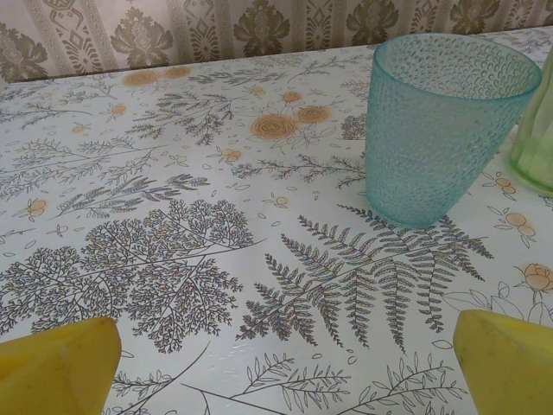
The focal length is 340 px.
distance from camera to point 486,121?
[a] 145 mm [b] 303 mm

[a] 145 mm

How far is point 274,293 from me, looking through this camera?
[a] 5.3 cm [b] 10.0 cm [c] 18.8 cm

[c] 18.8 cm

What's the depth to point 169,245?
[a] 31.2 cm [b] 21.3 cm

[b] 21.3 cm

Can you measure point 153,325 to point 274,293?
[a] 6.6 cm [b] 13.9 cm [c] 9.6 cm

[a] 6.6 cm

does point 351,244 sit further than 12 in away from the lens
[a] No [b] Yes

[a] No

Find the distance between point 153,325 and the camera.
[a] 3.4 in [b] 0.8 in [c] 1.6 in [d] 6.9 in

[d] 6.9 in

